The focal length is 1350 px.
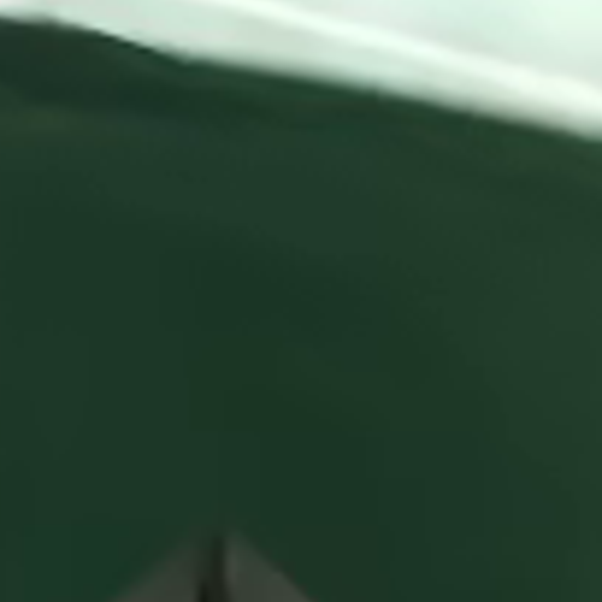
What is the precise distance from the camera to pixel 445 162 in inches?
15.59

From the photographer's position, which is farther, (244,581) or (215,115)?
(215,115)

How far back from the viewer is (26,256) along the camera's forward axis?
38.0cm

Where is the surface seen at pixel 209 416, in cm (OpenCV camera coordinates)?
(-2.7, 3.4, 39.3)

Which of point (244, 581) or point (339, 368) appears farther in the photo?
point (339, 368)

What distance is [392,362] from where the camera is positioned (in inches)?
15.64

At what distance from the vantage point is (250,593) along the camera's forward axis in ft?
0.564

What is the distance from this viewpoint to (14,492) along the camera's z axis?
1.276 ft

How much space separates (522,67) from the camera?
41.3cm

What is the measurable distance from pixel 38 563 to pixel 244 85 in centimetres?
15.2

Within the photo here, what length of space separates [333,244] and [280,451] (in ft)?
0.204

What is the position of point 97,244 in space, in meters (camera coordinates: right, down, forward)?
(-0.058, -0.016, 0.384)

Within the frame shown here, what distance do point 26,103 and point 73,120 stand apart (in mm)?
15

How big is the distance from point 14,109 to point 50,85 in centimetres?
1.3

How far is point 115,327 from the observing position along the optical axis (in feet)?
1.273

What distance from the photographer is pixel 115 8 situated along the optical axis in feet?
1.347

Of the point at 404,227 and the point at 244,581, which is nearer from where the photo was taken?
the point at 244,581

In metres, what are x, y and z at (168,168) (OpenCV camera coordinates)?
(-0.038, -0.038, 0.387)

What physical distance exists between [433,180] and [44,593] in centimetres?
16.6

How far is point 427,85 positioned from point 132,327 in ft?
0.380

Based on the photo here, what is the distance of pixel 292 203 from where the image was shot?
1.285ft
